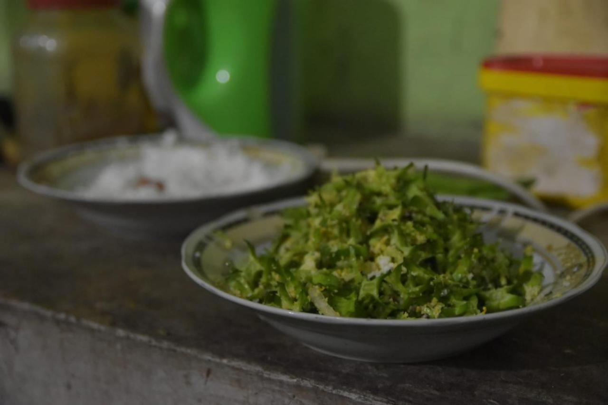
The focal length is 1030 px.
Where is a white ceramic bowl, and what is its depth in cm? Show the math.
Position in the image: (156, 212)
Edges: (24, 186), (308, 181)
Apparent size = sqrt((308 - 24)^2 + (186 - 181)^2) = 284 px
True size ≈ 19.6 cm
Depth = focal length * true size / apparent size = 1030 * 19.6 / 284 = 71.1 cm
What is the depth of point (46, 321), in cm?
61.1
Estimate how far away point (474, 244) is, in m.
0.554
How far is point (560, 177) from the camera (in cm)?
77.0
